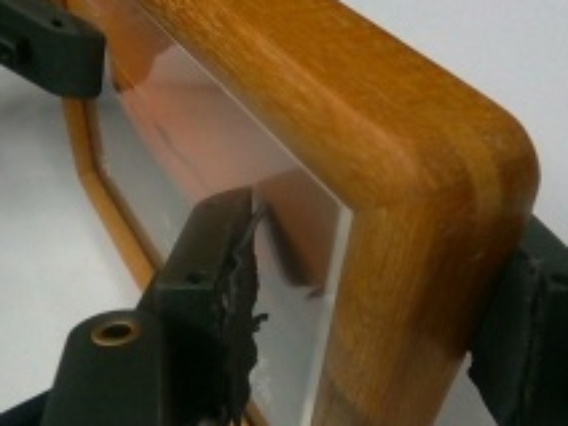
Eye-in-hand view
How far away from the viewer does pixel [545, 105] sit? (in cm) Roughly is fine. ~21 centimetres
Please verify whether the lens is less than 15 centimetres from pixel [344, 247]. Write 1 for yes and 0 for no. 1
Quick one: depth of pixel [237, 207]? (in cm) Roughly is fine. ~9 centimetres
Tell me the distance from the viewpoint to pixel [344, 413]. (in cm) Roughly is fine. ~8 centimetres
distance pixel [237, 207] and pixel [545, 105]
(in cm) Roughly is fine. ~16 centimetres
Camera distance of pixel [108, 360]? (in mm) ~64 millimetres
